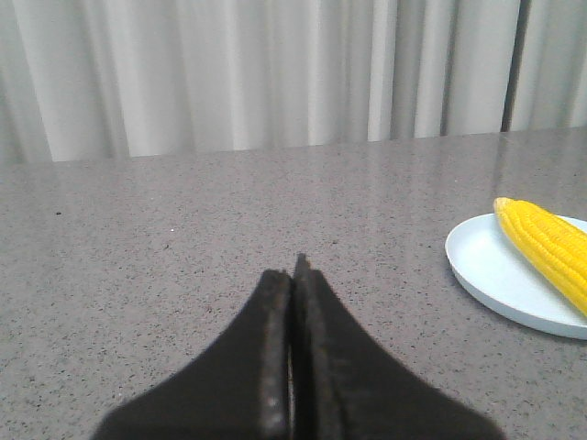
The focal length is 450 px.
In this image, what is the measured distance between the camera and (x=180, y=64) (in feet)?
2.38

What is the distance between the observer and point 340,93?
770mm

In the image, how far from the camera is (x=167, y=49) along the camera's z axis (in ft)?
2.32

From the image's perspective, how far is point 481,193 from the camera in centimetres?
58.1

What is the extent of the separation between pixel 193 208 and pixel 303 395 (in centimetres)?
50.2

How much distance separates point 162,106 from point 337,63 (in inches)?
11.62

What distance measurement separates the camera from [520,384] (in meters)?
0.30

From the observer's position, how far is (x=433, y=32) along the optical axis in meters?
0.74

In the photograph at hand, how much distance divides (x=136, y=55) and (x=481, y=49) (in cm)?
56.3

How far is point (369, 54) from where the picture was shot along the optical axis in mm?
745

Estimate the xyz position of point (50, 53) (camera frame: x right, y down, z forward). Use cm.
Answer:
(-36.7, -22.1, 68.5)

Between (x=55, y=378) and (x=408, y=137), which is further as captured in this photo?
(x=408, y=137)

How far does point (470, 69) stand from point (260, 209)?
0.48 meters

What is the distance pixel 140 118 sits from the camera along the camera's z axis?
0.73 metres

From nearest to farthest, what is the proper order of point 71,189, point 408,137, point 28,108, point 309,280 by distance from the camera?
point 309,280
point 71,189
point 28,108
point 408,137

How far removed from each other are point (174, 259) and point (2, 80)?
1.610 ft

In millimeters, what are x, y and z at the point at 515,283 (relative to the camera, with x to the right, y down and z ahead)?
(195, 74, 401)

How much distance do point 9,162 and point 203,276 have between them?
1.745 ft

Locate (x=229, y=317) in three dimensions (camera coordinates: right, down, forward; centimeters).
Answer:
(-5.4, 9.9, 37.7)

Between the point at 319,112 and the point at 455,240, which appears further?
the point at 319,112

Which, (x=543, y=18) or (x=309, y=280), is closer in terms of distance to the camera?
(x=309, y=280)

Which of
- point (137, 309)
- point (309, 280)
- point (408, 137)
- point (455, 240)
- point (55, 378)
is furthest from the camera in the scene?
point (408, 137)

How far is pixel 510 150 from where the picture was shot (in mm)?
723
